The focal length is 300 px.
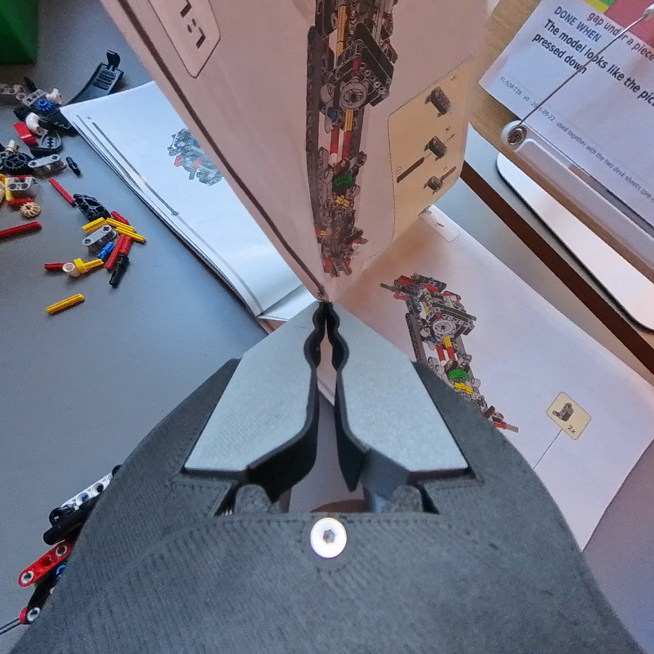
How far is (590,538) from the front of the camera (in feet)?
0.633

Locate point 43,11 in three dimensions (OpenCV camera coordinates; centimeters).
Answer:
(-29.7, -33.0, 32.0)

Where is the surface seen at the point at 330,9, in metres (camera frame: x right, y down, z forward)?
(0.001, -0.084, 0.081)

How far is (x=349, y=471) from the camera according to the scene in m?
0.076

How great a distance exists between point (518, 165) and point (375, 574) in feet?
0.927

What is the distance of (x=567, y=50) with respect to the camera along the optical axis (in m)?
0.194

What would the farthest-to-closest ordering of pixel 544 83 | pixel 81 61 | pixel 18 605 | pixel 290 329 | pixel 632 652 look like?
1. pixel 81 61
2. pixel 544 83
3. pixel 18 605
4. pixel 290 329
5. pixel 632 652

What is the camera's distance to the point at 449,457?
6.6 cm

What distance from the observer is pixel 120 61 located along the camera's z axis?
0.305 meters

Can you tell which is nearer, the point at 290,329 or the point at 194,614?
the point at 194,614

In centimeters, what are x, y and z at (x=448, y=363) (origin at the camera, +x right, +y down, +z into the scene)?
(9.2, 2.8, 22.4)

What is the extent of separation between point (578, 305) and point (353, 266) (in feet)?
0.706

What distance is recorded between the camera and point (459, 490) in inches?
2.36

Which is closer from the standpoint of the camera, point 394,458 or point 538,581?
point 538,581

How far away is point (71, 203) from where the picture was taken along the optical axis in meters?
0.241

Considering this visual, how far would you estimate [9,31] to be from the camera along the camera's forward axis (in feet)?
0.880

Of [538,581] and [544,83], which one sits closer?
[538,581]

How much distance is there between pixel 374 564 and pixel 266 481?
29 millimetres

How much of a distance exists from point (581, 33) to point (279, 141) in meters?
0.238

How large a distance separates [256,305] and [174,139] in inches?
7.20

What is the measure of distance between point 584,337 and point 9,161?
1.596 feet

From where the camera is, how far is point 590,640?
0.129 ft

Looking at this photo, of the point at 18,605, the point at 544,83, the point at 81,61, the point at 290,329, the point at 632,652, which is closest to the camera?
the point at 632,652
